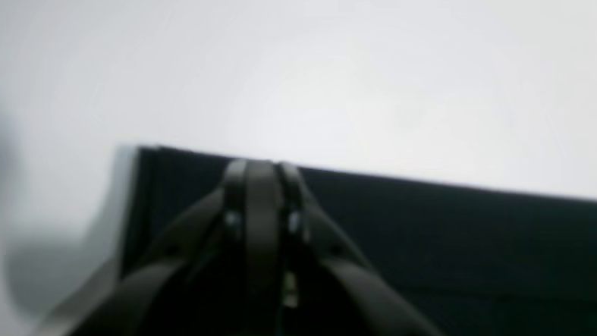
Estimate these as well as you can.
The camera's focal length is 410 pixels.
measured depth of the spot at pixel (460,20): 27 cm
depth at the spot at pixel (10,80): 20 cm
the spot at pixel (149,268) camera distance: 8 cm
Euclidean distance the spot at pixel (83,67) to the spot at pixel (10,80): 4 cm
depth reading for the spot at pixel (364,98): 25 cm
